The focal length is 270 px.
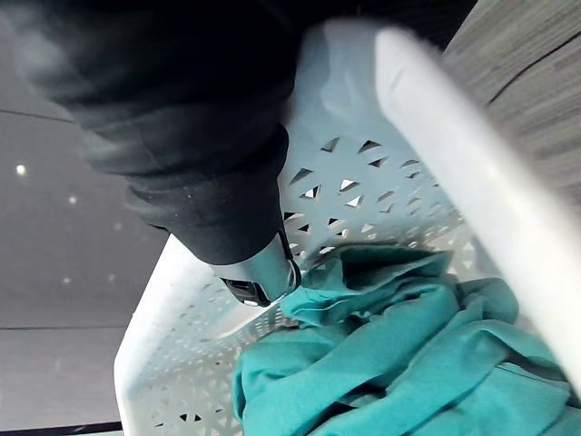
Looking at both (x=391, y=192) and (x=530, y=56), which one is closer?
(x=391, y=192)

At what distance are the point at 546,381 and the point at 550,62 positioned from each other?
88.5 cm

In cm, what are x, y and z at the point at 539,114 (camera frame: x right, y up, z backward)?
(62.5, 27.5, -65.8)

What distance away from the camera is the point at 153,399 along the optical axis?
0.676 feet

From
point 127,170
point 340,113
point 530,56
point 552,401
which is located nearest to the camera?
point 127,170

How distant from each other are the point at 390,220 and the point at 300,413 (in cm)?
10.8

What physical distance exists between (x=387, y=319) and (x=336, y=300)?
0.03 metres

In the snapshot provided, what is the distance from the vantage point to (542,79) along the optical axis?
0.65m

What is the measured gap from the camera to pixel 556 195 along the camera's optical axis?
0.161ft

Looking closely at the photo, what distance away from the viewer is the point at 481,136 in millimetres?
53

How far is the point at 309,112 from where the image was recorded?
0.07 m

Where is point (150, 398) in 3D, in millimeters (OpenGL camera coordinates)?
(-100, -128, -205)

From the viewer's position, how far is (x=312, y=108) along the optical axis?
0.07 m

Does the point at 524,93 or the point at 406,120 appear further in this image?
the point at 524,93

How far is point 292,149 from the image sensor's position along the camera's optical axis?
0.07 metres

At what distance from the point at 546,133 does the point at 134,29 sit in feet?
2.98

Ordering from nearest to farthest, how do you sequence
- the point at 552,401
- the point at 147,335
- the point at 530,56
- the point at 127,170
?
1. the point at 127,170
2. the point at 552,401
3. the point at 147,335
4. the point at 530,56

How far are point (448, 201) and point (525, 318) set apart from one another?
66mm

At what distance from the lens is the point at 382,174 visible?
0.323ft

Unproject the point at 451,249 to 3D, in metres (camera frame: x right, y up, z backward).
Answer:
(0.119, -0.015, -0.194)

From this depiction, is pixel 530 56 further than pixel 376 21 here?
Yes

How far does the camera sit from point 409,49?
2.18 inches

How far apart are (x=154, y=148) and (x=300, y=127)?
0.04 m
